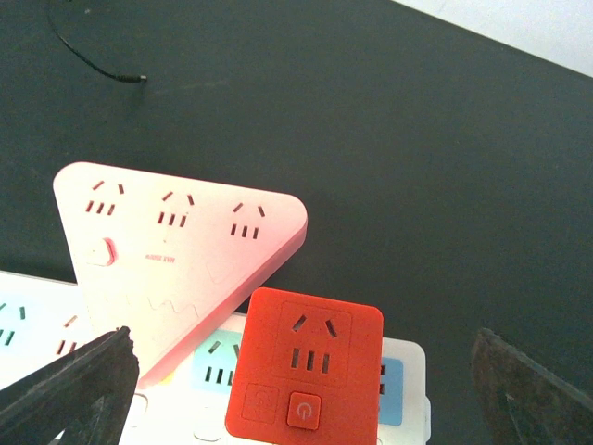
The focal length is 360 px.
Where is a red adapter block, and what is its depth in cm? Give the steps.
Position in the image: (306, 388)
Edges: (238, 359), (379, 385)
Size in pixels = sqrt((379 - 238)**2 + (385 - 359)**2) = 143 px
True size ~ 5.6 cm
Distance from the camera = focal length * true size / size in pixels = 360 * 5.6 / 143 = 14.1 cm
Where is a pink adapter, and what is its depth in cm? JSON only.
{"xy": [170, 250], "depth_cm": 19.0}
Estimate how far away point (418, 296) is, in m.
0.251
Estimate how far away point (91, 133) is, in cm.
29.6
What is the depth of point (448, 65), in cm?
35.8
